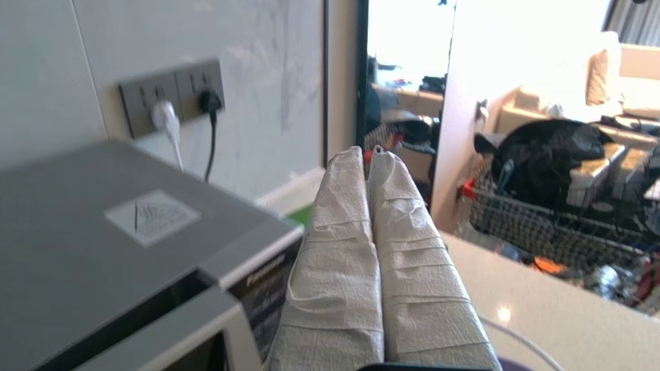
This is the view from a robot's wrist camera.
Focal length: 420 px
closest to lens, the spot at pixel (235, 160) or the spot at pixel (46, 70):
the spot at pixel (46, 70)
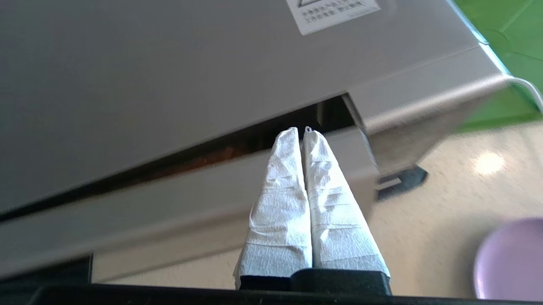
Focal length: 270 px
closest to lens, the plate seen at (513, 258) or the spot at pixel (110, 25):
the spot at pixel (110, 25)
